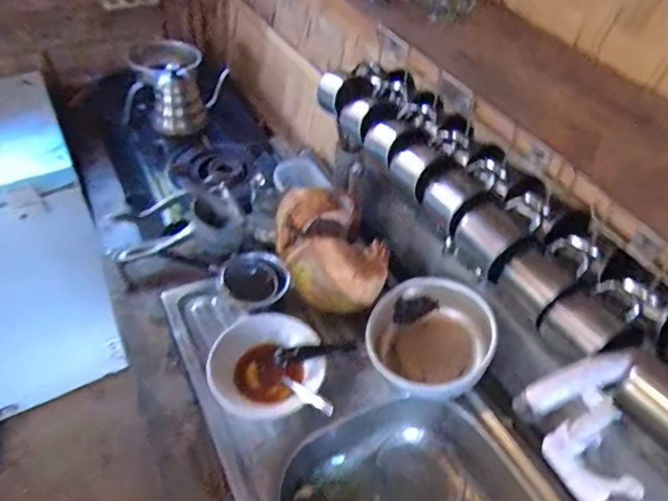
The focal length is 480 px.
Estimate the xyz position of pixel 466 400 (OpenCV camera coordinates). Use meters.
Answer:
(0.207, 0.234, 0.759)

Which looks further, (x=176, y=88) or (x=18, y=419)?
(x=18, y=419)

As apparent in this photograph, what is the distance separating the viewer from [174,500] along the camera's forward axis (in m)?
0.662

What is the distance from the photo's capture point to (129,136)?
1223 millimetres

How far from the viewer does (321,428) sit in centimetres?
72.2

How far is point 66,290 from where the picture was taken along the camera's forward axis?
1.417 metres

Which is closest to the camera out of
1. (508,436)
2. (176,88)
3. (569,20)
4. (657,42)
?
(657,42)

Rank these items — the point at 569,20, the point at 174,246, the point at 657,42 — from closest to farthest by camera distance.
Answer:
1. the point at 657,42
2. the point at 569,20
3. the point at 174,246

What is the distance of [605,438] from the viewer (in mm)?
634

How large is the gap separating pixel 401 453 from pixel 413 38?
2.129 ft

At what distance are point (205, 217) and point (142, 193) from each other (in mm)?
387

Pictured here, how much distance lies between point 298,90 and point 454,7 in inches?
26.54

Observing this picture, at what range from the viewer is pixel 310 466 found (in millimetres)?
733

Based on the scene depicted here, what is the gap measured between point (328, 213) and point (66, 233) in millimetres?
811

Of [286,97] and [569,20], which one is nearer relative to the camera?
[569,20]

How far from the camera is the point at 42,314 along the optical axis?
1.439 meters

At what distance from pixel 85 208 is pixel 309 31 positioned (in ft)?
2.398

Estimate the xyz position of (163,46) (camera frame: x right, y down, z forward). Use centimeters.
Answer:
(-58.0, -69.3, 164.0)

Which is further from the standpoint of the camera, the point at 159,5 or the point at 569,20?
the point at 159,5

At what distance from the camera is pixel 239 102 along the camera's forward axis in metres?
1.345

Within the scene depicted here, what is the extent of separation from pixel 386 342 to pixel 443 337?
9.5 centimetres

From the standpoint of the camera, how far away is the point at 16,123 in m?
1.286

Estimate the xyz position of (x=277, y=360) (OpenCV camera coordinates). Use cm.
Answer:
(-8.6, 16.7, 73.5)
